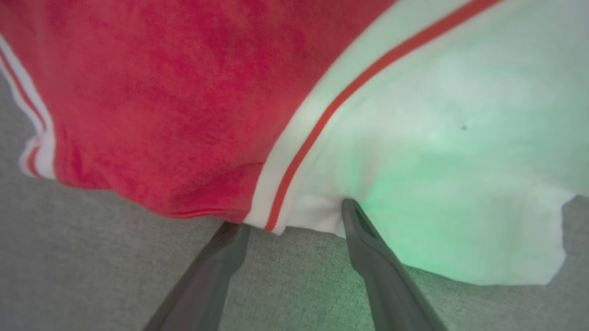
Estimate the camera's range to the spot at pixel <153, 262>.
Roughly 9.9 centimeters from the viewpoint.
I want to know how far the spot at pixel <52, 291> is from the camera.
That's 9.7 centimeters.
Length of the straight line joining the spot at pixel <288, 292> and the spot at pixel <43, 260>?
Around 11.0 centimeters, point to point.
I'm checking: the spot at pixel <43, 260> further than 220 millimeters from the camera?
no
